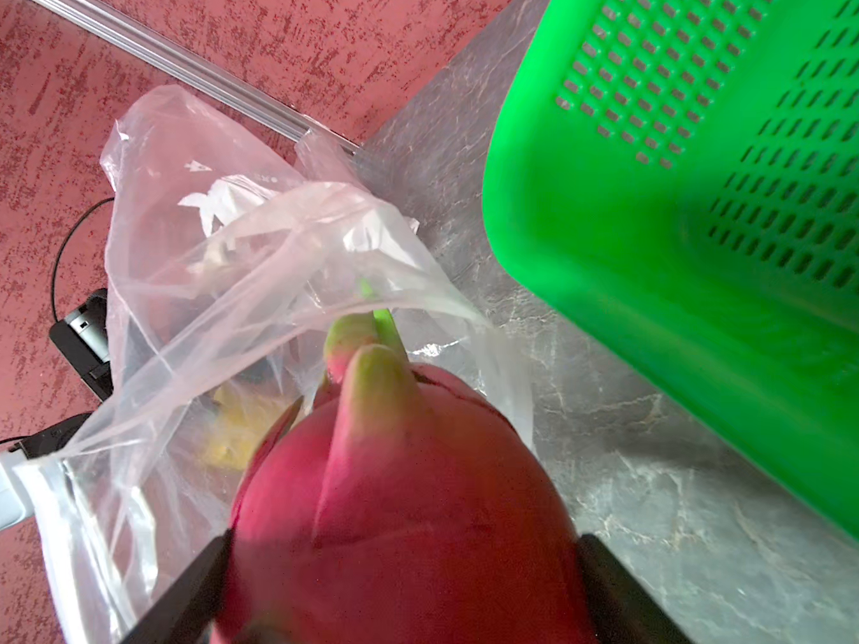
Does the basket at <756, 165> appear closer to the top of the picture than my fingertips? Yes
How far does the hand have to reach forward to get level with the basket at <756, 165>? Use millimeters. About 135 mm
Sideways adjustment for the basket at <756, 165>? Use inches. Right 6.0 in
